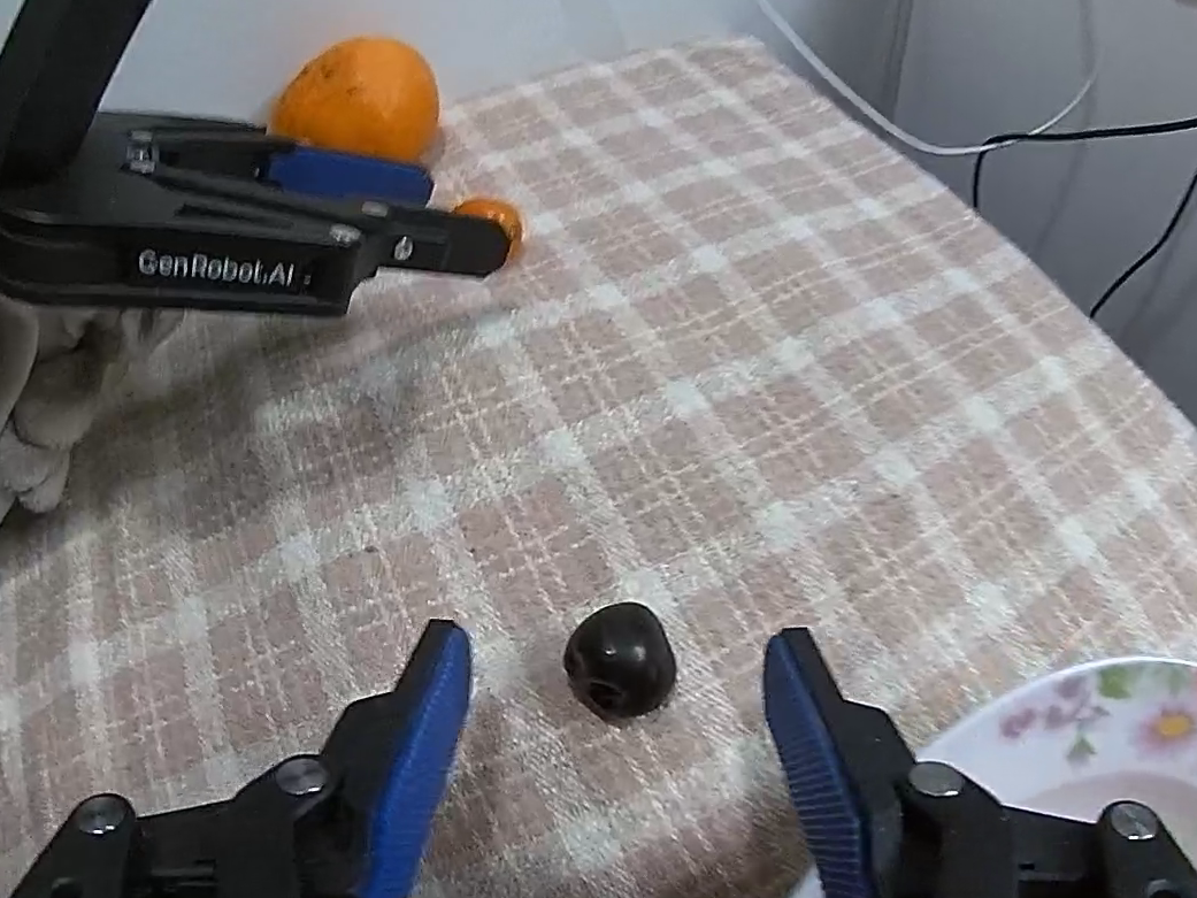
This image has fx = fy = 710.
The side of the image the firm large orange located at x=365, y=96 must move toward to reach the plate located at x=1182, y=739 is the right.
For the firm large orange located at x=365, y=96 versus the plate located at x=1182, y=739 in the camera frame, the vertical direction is up.
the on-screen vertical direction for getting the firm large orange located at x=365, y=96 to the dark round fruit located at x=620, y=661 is down
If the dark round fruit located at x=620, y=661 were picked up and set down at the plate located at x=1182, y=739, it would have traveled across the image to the right.
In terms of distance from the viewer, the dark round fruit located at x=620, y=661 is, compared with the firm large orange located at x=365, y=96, closer.
